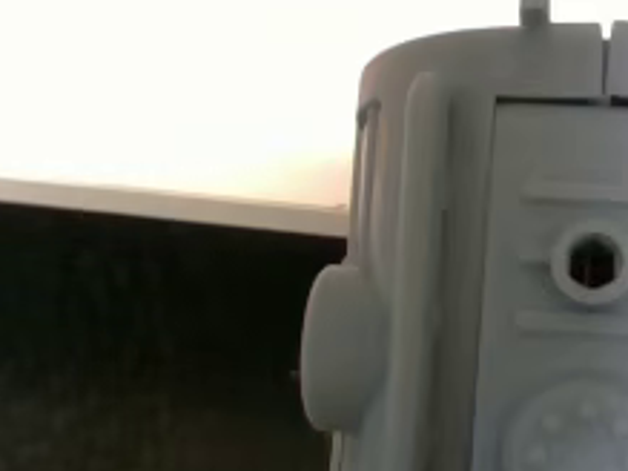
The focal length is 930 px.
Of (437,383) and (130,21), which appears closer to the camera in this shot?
(437,383)

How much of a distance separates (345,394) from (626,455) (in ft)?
0.083

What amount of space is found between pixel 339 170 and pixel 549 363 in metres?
0.125

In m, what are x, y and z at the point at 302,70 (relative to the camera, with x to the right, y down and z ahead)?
(-0.001, -0.036, 0.211)

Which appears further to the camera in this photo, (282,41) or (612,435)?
(282,41)

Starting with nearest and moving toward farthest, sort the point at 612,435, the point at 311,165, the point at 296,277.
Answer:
the point at 612,435 < the point at 311,165 < the point at 296,277

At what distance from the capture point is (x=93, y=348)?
0.296 metres

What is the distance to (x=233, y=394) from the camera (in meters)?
0.280

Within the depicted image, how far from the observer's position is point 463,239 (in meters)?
0.080

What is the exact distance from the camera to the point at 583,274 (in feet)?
0.253

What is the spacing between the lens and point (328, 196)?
0.641ft

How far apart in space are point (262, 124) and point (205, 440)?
10.9 cm

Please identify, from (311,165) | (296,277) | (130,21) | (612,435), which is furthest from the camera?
(296,277)

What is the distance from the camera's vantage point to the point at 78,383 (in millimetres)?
291

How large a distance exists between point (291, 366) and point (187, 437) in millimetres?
35

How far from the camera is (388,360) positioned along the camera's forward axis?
8.1cm

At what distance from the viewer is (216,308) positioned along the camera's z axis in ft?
0.969

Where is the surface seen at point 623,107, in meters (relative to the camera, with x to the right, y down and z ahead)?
(0.027, -0.011, 0.078)

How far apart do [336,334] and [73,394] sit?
8.72 inches

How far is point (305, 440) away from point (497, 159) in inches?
7.90

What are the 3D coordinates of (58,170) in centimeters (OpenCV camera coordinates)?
(-5.1, -1.3, 20.9)

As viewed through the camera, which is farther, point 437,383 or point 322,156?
point 322,156

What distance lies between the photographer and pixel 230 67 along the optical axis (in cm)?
21.5
